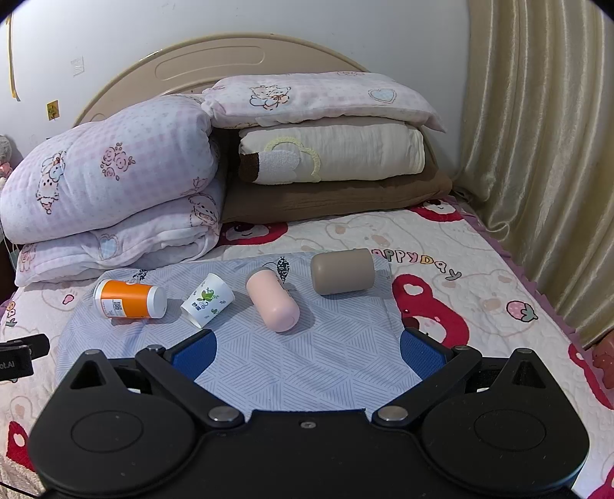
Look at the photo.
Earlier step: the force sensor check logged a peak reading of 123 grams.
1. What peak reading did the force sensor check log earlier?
The force sensor check logged a peak reading of 123 grams.
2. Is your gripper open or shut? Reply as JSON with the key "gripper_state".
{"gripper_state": "open"}
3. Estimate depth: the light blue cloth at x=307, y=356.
41.8 cm
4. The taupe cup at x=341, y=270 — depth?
48.0 cm
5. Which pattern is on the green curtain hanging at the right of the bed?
The curtain is beige-gold, not green.
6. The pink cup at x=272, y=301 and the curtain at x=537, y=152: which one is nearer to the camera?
the pink cup
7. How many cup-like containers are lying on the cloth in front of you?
There are four cup-like containers on the cloth.
